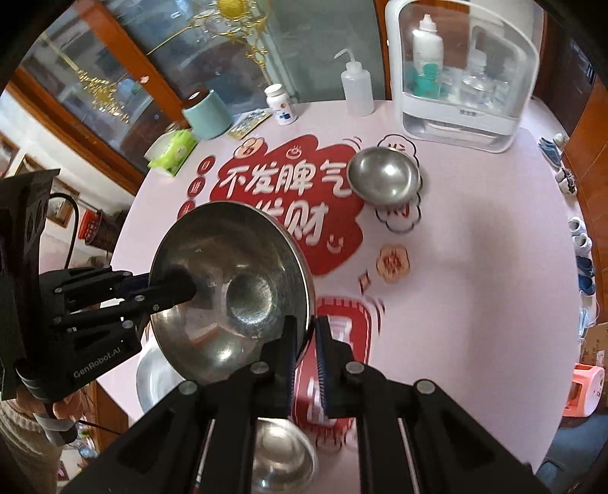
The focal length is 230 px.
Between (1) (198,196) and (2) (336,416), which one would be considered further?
(1) (198,196)

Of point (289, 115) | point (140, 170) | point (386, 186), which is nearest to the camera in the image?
point (386, 186)

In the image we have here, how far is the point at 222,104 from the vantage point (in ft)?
1.608

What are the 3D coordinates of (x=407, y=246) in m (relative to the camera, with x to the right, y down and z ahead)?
(0.152, -0.023, 0.323)

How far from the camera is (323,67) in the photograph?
0.422m

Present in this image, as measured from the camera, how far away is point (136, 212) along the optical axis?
0.551 metres

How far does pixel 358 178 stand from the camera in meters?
0.327

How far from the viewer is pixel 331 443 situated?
259 millimetres

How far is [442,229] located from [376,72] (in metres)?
0.416

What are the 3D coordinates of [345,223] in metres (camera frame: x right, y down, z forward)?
(0.064, -0.061, 0.361)

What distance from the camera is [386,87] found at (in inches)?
16.65

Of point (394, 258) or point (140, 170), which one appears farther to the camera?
point (140, 170)

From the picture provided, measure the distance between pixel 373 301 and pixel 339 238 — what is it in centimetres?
11.0

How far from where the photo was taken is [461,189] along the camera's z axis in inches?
12.71

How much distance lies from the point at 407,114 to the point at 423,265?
26.2cm

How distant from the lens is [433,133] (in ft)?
1.125

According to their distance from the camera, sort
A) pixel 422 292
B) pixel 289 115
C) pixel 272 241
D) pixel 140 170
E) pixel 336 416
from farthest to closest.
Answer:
1. pixel 140 170
2. pixel 289 115
3. pixel 422 292
4. pixel 272 241
5. pixel 336 416

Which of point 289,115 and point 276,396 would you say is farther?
point 289,115

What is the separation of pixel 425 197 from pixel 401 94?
0.182 meters

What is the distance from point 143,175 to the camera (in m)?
1.048

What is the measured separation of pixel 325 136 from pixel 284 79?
0.796 ft

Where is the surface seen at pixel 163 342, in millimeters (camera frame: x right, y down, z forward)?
(-102, 58, 137)

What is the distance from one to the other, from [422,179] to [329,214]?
0.178 meters
